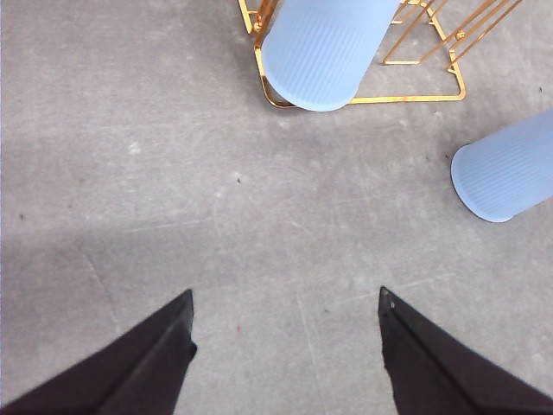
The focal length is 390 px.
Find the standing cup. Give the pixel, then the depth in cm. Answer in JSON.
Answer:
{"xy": [508, 170], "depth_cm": 33.9}

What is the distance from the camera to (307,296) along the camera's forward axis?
300mm

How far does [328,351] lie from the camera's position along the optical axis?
29.2 centimetres

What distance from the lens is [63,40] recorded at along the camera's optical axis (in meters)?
0.303

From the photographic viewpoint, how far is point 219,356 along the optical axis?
26.6 centimetres

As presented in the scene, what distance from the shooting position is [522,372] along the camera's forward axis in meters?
0.341

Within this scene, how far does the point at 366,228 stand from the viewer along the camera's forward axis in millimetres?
337

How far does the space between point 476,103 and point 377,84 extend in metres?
0.125

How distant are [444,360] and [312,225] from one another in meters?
0.238

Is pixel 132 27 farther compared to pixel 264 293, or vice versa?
pixel 132 27

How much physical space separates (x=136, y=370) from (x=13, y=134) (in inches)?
10.16

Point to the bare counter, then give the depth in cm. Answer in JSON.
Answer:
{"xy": [129, 174], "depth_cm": 28.6}

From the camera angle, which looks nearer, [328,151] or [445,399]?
[445,399]

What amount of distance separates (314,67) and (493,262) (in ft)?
0.812

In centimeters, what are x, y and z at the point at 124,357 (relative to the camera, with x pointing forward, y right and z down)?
(8.5, -3.5, 3.2)

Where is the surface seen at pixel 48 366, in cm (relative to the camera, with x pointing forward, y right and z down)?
(23.3, -14.1, 9.4)

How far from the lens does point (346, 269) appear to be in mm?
318

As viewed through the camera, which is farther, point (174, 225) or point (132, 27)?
point (132, 27)

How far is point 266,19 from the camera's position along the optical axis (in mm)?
332
